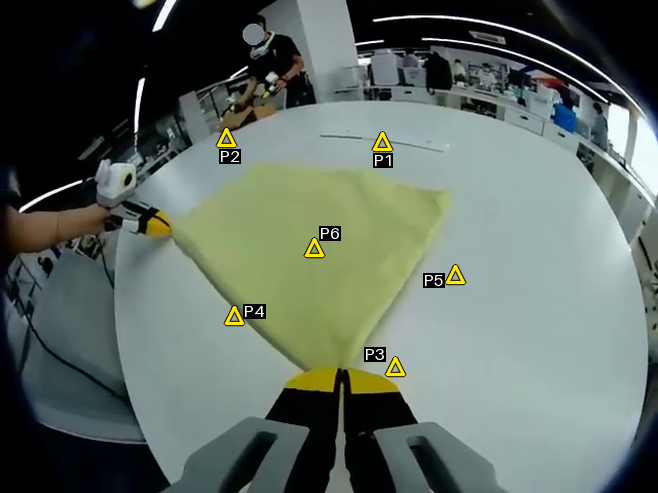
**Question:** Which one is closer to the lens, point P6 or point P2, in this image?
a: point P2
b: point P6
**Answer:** b

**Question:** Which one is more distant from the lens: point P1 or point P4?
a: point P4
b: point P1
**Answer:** b

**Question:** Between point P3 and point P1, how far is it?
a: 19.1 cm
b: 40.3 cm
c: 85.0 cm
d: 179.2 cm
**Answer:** b

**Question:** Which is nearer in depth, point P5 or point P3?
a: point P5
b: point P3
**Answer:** b

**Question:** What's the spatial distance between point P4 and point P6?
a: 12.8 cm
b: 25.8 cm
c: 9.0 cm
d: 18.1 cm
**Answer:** c

